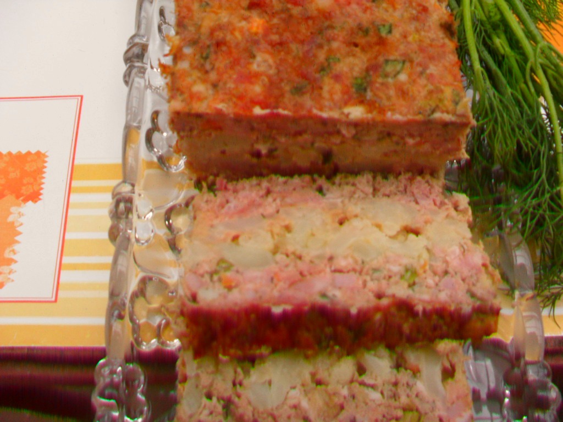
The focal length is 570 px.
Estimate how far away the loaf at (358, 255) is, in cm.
21.8
